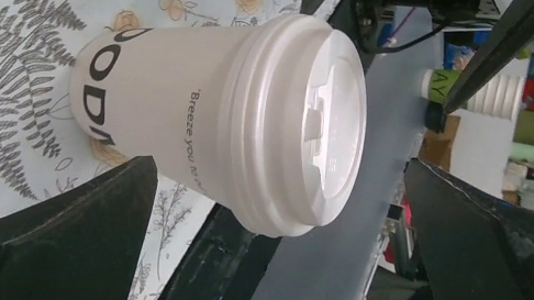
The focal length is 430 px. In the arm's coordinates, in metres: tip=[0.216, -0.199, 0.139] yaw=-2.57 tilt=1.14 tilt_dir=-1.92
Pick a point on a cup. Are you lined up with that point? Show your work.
Cup: pixel (195, 123)
Going straight down, the gripper lands at: (280, 168)
Error right in the image: about -0.006 m
Error up in the image: about 0.012 m
Image right, in the arm's axes = (cos(yaw), sin(yaw)) = (cos(-2.57), sin(-2.57)) = (-0.841, -0.541)
Image up, in the arm's axes = (-sin(yaw), cos(yaw)) = (0.541, -0.841)
Move = error right * image right + error up * image up = -0.006 * (-0.841, -0.541) + 0.012 * (0.541, -0.841) = (0.012, -0.007) m
Goal = tip + move = (0.216, -0.199) + (0.012, -0.007) = (0.228, -0.206) m
Distance to move = sqrt(0.012^2 + (-0.007)^2) = 0.014 m
Lined up (within 0.02 m)? 0.014 < 0.02, so yes
